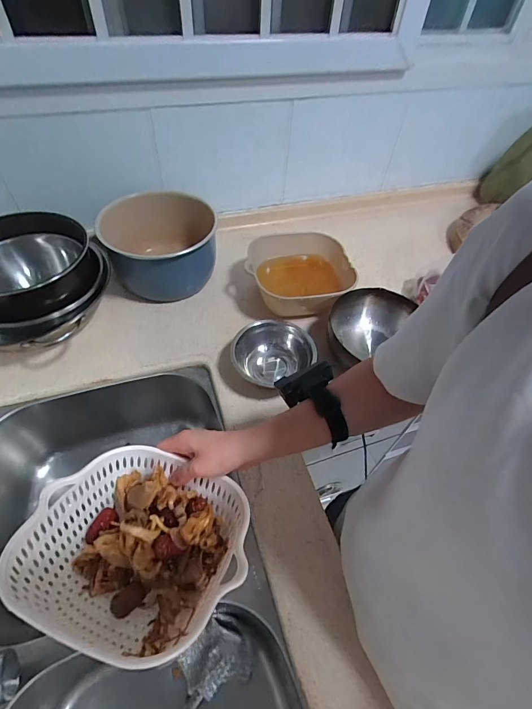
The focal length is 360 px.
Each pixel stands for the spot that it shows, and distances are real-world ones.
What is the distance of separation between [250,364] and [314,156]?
672mm

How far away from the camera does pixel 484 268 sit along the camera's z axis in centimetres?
22.9

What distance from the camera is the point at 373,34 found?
84.3 cm

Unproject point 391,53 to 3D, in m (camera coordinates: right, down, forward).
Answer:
(0.302, -0.725, 0.869)

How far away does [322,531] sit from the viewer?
1.659 feet

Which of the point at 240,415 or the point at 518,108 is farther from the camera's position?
the point at 518,108

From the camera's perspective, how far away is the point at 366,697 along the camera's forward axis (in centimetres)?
39.9

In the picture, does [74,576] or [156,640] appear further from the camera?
[74,576]

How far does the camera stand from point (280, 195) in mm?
996

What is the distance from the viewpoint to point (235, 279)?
828 mm

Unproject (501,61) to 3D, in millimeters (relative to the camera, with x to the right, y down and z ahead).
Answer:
(675, -839, 1032)

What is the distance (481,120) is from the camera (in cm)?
109.9

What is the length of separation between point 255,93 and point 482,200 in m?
0.806

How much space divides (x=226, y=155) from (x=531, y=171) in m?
0.868

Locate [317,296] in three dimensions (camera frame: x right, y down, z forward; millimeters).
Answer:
(99, -111, 688)

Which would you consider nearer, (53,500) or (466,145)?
(53,500)

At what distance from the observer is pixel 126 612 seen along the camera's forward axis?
1.146 feet

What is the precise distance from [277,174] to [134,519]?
88.5 cm

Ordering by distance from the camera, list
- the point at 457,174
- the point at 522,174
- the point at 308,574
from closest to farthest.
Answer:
the point at 308,574 < the point at 522,174 < the point at 457,174

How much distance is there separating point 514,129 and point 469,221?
41.4 cm

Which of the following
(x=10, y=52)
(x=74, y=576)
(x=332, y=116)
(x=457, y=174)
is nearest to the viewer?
(x=74, y=576)

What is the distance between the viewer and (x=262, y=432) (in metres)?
0.419

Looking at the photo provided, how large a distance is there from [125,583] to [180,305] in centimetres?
51.2
